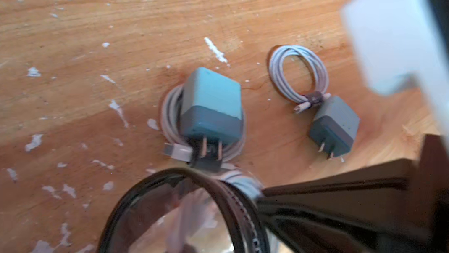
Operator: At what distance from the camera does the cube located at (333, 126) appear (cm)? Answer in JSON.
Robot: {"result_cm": 27.2}
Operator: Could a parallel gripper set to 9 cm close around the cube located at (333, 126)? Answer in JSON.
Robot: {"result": true}
